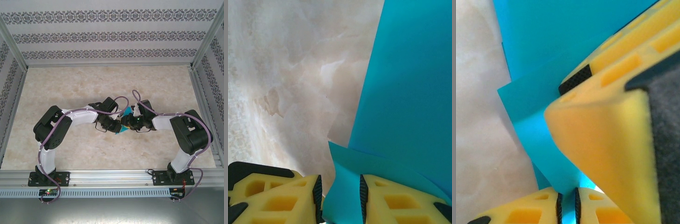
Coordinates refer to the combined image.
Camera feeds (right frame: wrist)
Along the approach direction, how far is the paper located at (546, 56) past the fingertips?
1.8 cm

